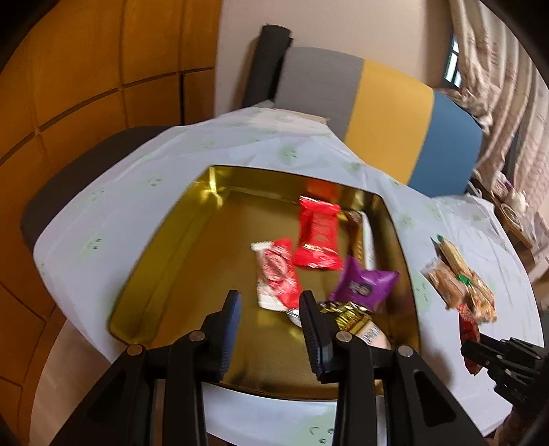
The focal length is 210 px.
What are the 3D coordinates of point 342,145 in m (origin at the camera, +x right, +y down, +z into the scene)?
(0.208, -0.267, 0.531)

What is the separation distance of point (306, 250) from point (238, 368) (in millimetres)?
150

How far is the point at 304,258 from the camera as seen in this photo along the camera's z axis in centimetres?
24.4

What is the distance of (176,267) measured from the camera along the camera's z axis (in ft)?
0.77

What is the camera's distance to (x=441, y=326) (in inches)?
7.99

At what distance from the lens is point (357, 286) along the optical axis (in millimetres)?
197

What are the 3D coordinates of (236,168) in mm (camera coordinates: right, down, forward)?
(-50, -109, 308)

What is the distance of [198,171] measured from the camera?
374 mm

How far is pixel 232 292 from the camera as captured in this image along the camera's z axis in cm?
11.4

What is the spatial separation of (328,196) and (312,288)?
0.15 meters

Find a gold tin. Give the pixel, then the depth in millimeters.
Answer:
(164, 274), 223 millimeters

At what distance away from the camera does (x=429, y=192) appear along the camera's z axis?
84.7 cm

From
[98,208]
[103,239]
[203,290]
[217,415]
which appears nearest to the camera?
[217,415]

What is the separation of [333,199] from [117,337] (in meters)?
0.33

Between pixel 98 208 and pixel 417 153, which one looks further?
pixel 417 153

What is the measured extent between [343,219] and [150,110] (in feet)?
3.16

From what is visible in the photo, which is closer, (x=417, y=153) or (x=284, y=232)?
(x=284, y=232)

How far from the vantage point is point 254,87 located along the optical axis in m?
0.92
